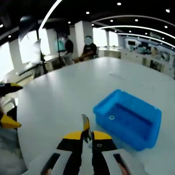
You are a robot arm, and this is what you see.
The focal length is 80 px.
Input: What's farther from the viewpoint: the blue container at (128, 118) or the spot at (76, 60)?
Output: The spot at (76, 60) lies farther out.
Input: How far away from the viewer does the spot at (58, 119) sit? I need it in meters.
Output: Looks like 0.217 meters.
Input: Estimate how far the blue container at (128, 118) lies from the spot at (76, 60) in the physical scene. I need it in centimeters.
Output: They're about 208.9 centimeters apart.
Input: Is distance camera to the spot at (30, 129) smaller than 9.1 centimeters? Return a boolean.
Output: false
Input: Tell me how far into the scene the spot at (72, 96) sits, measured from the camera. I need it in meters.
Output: Its depth is about 0.314 meters.
